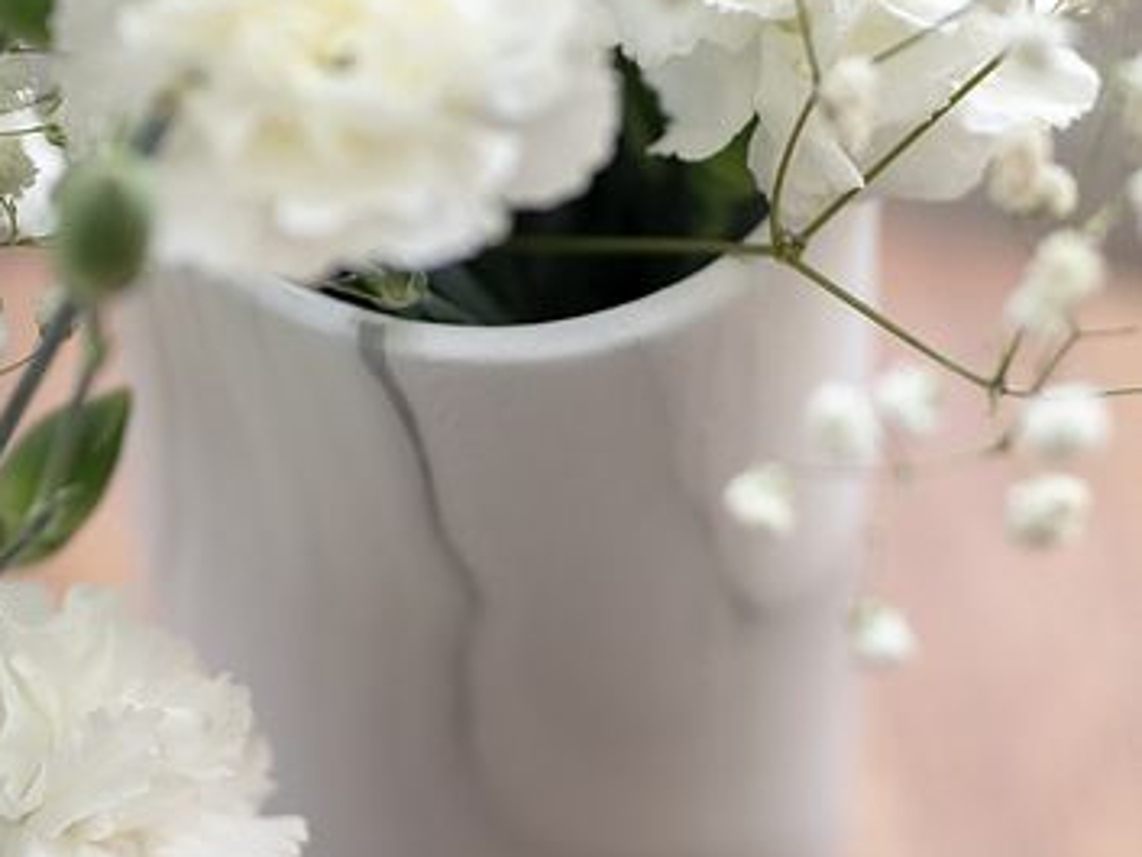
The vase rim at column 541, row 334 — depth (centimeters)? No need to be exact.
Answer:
About 64 centimeters.
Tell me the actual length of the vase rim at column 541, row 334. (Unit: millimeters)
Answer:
About 82 millimeters.
